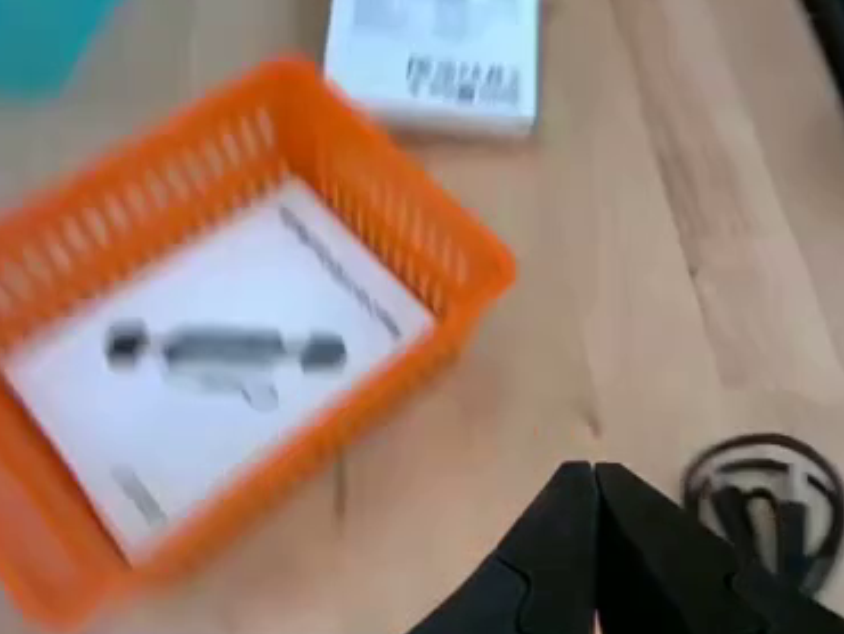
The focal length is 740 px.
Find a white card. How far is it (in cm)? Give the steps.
Position in the image: (195, 366)
Endpoints: (67, 463), (352, 235)
Size in pixels = √((352 - 67)² + (463 - 235)²) = 365 px
Actual size ≈ 11.6 cm
Distance from the camera = focal length · actual size / size in pixels = 740 · 11.6 / 365 = 23.5 cm
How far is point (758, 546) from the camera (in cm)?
22.9
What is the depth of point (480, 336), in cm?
26.7
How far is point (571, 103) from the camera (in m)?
0.315
